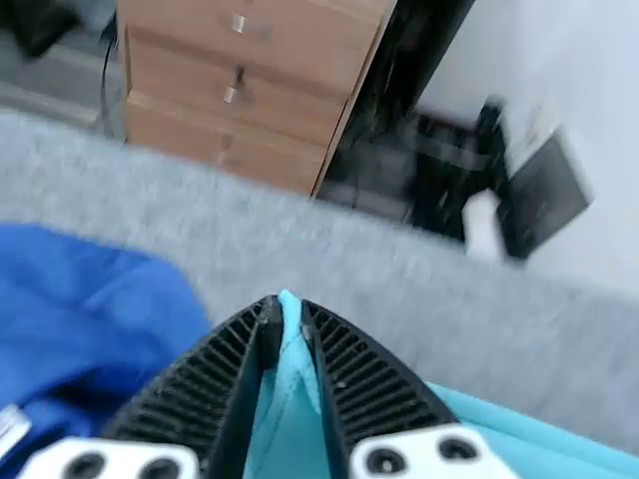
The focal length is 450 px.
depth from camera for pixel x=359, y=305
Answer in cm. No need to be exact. About 27 cm.
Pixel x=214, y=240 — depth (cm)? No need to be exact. About 28 cm.
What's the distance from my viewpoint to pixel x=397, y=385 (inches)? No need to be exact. About 4 in.
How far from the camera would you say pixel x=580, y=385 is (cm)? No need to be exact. About 26 cm.
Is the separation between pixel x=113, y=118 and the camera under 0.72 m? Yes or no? No.
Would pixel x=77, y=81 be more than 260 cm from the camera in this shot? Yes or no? No.
